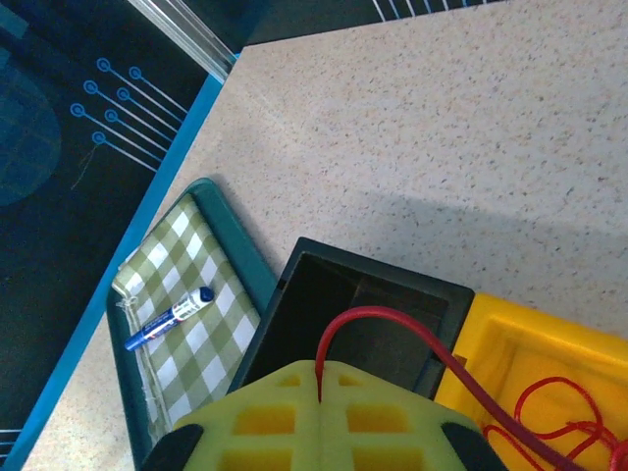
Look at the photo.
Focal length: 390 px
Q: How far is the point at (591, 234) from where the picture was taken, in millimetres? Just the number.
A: 232
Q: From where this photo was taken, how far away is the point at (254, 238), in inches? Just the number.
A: 16.0
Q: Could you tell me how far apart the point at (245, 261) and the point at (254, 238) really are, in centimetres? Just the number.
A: 2.8
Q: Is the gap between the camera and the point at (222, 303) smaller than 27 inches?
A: yep
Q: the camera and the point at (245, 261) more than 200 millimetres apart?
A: yep
